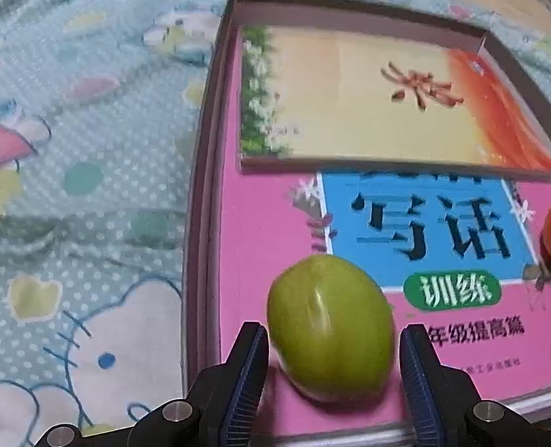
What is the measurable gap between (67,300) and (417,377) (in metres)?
0.140

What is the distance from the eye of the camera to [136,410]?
13.1 centimetres

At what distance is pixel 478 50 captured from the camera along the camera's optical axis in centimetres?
30.0

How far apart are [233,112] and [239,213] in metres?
0.065

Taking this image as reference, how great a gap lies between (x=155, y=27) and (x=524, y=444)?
1.052ft

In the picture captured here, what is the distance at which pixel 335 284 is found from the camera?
0.106m

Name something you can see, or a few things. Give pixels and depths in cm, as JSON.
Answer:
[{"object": "pink book", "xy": [477, 340], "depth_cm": 15.4}]

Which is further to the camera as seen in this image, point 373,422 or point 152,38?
point 152,38

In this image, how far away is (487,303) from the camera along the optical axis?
0.165 m

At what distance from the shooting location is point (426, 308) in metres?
0.163

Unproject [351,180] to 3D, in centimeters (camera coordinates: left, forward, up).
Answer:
(-3.9, 20.2, 2.2)

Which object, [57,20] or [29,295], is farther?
[57,20]

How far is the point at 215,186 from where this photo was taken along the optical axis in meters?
0.188

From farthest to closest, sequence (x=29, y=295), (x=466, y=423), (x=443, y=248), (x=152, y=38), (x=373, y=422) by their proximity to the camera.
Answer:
(x=152, y=38) → (x=443, y=248) → (x=29, y=295) → (x=373, y=422) → (x=466, y=423)

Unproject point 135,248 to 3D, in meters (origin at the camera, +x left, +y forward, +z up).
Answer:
(0.060, 0.166, -0.010)

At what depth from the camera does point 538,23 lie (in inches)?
17.59

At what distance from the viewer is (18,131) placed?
0.632 ft

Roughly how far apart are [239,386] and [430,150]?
0.569ft
